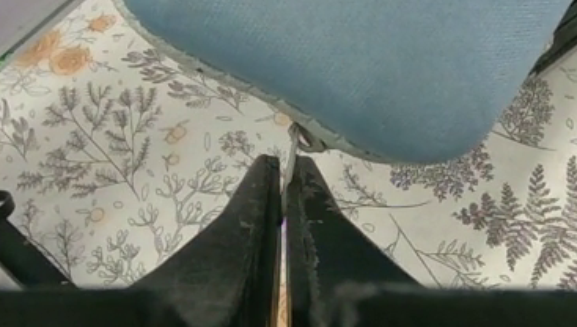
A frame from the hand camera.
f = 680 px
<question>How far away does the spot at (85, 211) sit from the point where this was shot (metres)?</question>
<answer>About 0.407 m</answer>
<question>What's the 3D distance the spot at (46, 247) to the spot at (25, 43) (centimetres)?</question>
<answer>About 21.2 cm</answer>
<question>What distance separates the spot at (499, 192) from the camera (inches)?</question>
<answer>About 14.0 in</answer>
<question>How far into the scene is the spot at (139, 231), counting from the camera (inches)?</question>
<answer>About 15.4 in</answer>
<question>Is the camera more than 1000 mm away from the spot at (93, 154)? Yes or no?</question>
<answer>No</answer>
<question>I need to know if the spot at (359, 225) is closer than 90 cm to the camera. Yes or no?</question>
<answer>Yes</answer>
